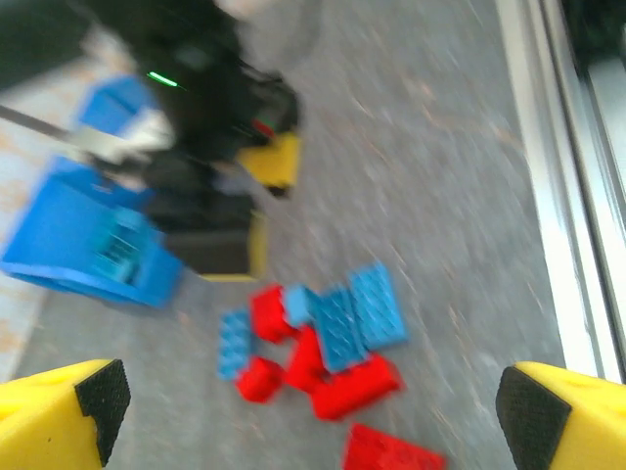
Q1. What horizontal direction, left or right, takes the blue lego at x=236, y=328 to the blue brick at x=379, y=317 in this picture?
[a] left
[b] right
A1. b

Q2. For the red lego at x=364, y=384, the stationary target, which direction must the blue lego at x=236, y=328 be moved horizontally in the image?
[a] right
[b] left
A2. a

